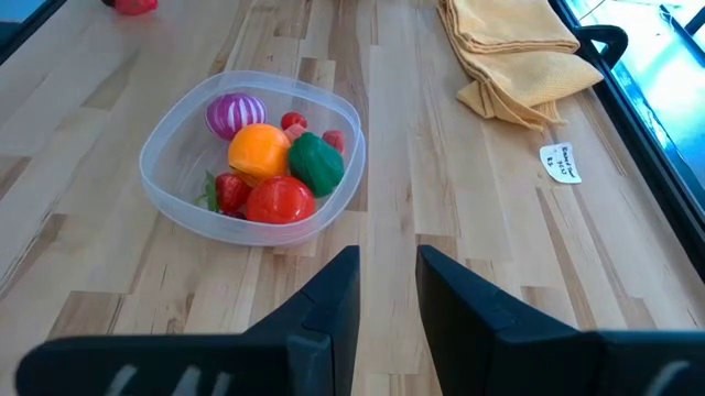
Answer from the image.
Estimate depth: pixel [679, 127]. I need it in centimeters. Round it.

around 233 centimeters

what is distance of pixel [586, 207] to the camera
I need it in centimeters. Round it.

around 37 centimeters

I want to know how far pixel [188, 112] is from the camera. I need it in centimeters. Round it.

around 37 centimeters

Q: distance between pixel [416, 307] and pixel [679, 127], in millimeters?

around 2969 millimeters

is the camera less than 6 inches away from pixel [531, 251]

nope

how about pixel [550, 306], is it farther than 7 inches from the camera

yep

